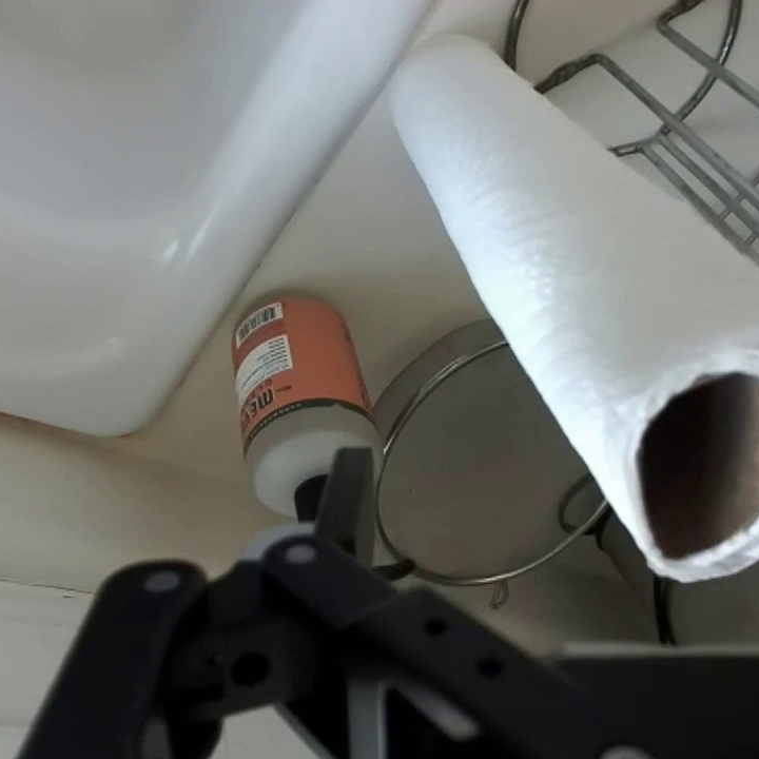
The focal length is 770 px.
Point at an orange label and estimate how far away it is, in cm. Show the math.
Location: (294, 359)
Endpoints: (236, 378), (353, 348)
Size in the image = √((353 − 236)² + (378 − 348)²) = 121 px
Physical size ≈ 6.2 cm
Distance = focal length × physical size ÷ size in the image = 770 × 6.2 ÷ 121 = 39.5 cm
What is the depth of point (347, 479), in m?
0.14
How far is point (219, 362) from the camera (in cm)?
44.4
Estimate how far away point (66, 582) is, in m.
0.42
